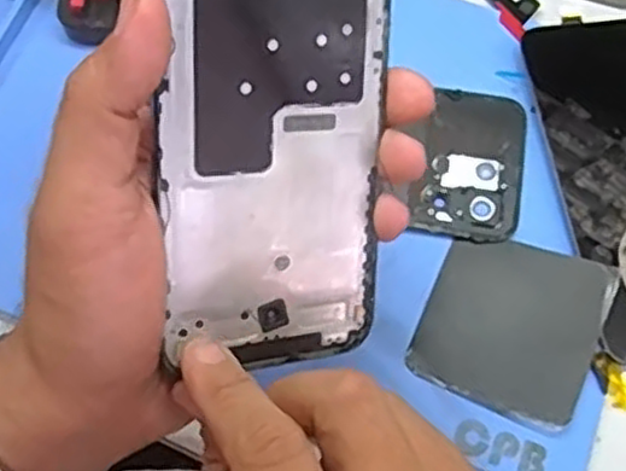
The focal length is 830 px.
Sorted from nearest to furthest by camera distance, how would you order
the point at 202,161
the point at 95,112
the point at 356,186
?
1. the point at 95,112
2. the point at 202,161
3. the point at 356,186

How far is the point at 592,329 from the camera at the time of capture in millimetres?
347

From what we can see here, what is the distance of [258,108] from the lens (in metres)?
0.247

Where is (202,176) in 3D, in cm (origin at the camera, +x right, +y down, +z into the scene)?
(-3.3, -1.8, 24.7)

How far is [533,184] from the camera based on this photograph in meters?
0.368

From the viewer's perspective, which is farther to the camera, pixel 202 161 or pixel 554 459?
pixel 554 459

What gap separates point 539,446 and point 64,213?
214 mm

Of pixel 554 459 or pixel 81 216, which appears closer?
pixel 81 216

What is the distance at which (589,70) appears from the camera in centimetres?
38.2

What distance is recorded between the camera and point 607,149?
1.213 ft

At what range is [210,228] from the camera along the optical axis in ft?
0.830

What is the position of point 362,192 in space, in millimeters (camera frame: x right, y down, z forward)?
(16, -14, 271)

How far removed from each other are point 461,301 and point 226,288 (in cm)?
13.3

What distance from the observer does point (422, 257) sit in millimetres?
362

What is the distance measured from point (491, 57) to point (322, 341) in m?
0.183

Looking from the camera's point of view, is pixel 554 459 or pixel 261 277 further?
pixel 554 459

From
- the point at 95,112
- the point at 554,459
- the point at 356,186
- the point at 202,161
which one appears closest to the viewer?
the point at 95,112

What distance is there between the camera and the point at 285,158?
0.256 m

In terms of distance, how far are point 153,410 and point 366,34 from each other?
0.135 metres

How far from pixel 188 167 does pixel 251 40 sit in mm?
41

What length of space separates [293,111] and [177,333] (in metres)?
0.077

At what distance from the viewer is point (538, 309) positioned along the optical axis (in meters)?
0.354

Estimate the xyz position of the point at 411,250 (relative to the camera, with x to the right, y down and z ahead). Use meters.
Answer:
(0.043, 0.006, 0.363)
